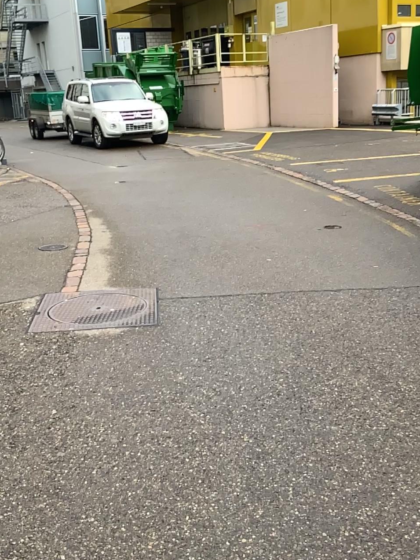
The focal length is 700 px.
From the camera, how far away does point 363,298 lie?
485 cm

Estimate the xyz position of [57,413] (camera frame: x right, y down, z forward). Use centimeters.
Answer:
(-73, 64, 341)

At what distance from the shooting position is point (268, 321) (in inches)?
177

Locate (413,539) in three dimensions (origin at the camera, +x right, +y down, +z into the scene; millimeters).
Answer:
(702, 895, 2420)

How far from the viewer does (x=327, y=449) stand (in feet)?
9.89

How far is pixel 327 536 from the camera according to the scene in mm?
2456

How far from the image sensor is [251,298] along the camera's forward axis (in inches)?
193

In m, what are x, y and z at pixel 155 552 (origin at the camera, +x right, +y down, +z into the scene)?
(-0.18, 0.92, 2.42)

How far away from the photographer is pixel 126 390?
363 cm

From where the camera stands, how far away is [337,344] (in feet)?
13.5

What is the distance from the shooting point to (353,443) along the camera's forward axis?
306 cm

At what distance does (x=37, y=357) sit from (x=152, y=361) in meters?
0.68

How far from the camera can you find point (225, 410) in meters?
3.39
